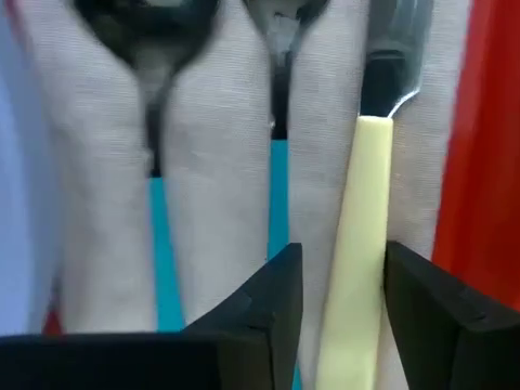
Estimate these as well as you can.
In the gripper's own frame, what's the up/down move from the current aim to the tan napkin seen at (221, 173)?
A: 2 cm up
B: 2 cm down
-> A: 2 cm up
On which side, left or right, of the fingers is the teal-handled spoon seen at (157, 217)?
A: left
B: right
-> A: left
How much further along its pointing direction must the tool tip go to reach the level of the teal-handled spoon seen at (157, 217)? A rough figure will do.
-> 1 cm
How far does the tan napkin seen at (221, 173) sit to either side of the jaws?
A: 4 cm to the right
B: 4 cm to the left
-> B: 4 cm to the left
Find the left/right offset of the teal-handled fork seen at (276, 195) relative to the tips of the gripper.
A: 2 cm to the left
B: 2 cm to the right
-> A: 2 cm to the left
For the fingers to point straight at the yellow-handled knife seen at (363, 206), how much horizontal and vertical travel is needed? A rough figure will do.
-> 0 cm to the right, then 2 cm up
